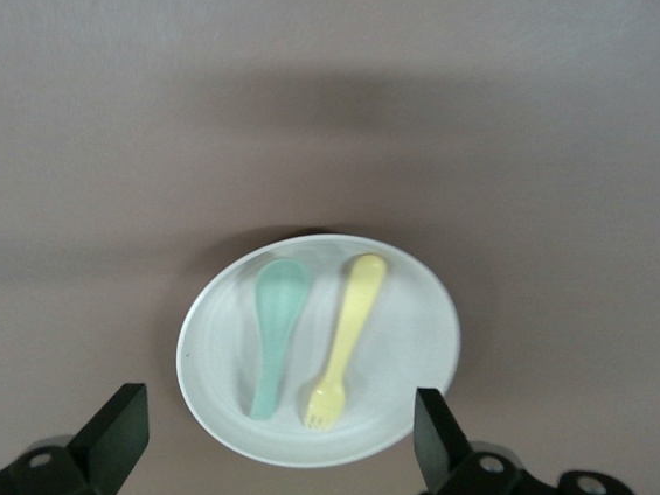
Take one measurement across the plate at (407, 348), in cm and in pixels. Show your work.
True size ≈ 19.9 cm
Edges: (176, 351), (458, 351)
Size in pixels = 458 - 176 = 282 px
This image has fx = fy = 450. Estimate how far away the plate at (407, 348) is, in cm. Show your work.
Distance from the camera = focal length · true size / size in pixels = 450 · 19.9 / 282 = 31.8 cm
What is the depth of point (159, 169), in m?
0.28
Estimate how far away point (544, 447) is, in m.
0.41
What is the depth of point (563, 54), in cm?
28.0
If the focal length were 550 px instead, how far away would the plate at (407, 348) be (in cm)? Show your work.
Distance from the camera = focal length · true size / size in pixels = 550 · 19.9 / 282 = 38.8 cm
